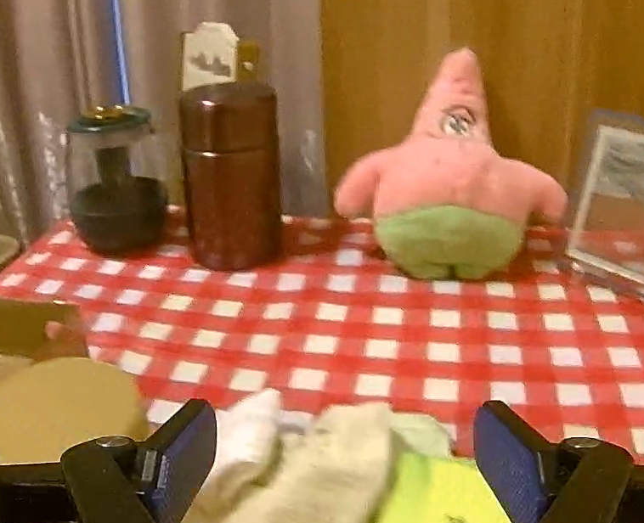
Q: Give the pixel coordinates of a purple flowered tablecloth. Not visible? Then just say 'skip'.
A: skip
